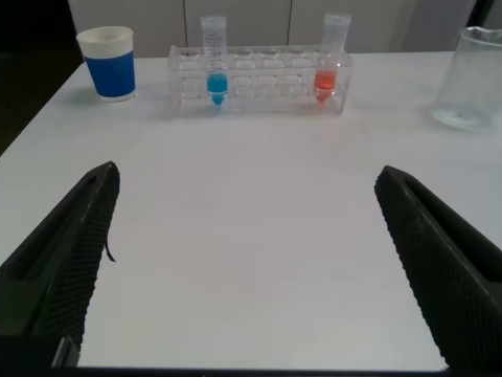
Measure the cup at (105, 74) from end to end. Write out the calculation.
True size: about 10.6 cm
Edges: (104, 27), (107, 101)
Size in pixels = sqrt((107 - 104)^2 + (101 - 27)^2) = 74 px
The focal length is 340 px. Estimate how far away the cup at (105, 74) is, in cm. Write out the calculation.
Depth = focal length * true size / size in pixels = 340 * 10.6 / 74 = 48.7 cm
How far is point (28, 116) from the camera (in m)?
2.118
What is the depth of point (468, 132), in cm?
42.6
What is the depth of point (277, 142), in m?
0.416
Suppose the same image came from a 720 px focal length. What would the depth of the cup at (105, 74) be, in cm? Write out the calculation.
Depth = focal length * true size / size in pixels = 720 * 10.6 / 74 = 103.1 cm
